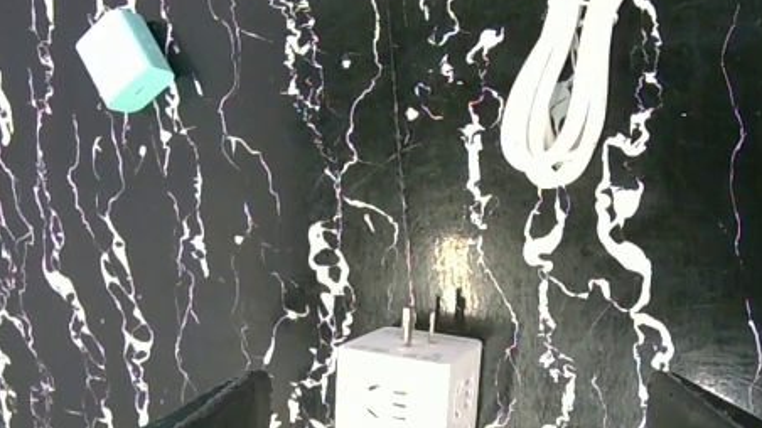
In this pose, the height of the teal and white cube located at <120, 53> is 28 mm.
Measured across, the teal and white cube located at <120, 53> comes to 44 mm.
